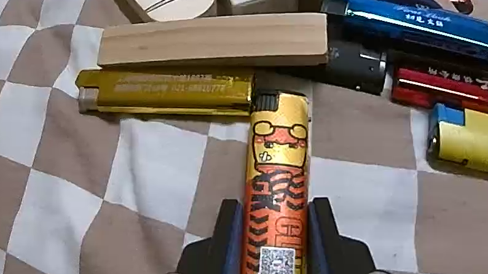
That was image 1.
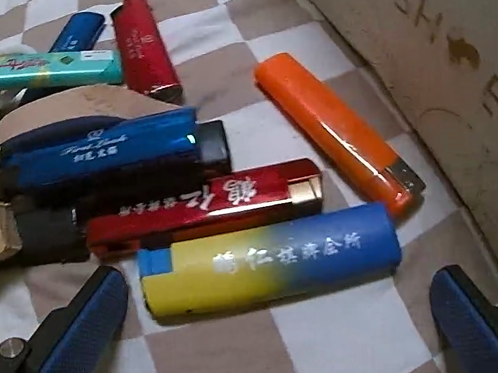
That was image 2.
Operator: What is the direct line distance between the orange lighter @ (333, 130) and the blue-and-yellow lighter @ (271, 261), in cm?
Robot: The segment joining the orange lighter @ (333, 130) and the blue-and-yellow lighter @ (271, 261) has a length of 5.4 cm.
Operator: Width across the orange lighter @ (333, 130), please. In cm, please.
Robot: The orange lighter @ (333, 130) is roughly 2.0 cm across.
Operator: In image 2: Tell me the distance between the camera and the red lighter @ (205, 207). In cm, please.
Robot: The camera sees the red lighter @ (205, 207) at a depth of 11.2 cm.
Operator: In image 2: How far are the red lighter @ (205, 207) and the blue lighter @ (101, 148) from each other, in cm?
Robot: The Euclidean distance from the red lighter @ (205, 207) to the blue lighter @ (101, 148) measures 4.1 cm.
